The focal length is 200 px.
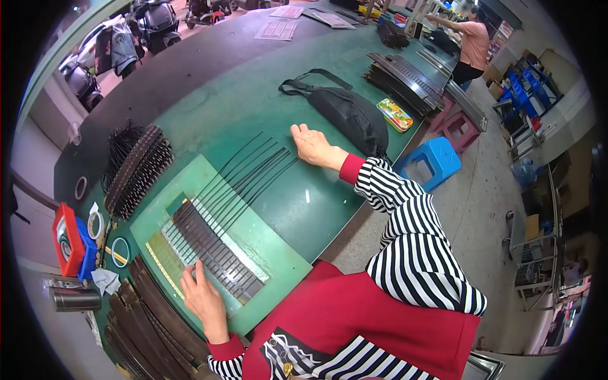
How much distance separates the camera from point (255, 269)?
0.376 meters

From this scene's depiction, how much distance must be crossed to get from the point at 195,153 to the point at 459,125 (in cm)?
237.7

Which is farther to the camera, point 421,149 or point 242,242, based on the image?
point 421,149

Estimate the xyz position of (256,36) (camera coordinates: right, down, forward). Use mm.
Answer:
(-242, -735, 679)

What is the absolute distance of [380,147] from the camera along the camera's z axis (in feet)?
1.616

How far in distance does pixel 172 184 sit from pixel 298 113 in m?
0.403

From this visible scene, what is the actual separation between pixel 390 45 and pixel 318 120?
795 mm

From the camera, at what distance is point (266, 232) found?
16.17 inches

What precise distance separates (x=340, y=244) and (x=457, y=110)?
1569 mm

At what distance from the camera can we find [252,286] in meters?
0.364

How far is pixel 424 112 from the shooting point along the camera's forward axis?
0.563m

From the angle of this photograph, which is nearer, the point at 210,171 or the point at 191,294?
the point at 191,294

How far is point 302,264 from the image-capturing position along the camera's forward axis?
39.7cm

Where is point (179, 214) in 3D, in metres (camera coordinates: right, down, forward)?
(-0.306, 0.054, 0.387)

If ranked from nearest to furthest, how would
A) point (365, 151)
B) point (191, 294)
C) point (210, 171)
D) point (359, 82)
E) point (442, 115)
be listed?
point (191, 294), point (210, 171), point (365, 151), point (359, 82), point (442, 115)

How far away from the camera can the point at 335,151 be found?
0.411 meters

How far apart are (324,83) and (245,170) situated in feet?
1.357

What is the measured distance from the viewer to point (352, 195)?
470mm

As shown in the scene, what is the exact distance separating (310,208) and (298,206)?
28mm

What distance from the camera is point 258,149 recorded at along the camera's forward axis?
484mm

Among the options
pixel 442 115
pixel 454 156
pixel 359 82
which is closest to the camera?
pixel 359 82

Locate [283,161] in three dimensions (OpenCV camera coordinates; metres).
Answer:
(-0.061, -0.076, 0.478)

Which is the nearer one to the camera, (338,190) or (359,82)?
(338,190)
